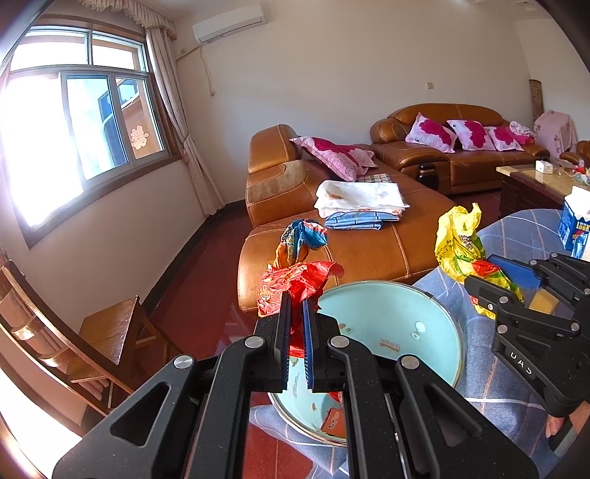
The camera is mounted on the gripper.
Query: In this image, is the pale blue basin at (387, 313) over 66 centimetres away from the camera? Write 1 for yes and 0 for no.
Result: 0
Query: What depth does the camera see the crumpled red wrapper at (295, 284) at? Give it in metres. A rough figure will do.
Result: It's 0.13 metres away.
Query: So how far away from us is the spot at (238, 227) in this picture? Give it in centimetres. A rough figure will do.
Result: That's 225 centimetres.
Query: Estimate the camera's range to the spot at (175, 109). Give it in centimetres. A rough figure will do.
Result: It's about 179 centimetres away.
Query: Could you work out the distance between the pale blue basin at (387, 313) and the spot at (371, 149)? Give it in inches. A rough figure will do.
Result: Roughly 83 inches in a straight line.
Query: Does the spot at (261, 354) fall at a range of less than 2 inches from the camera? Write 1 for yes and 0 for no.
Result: 0
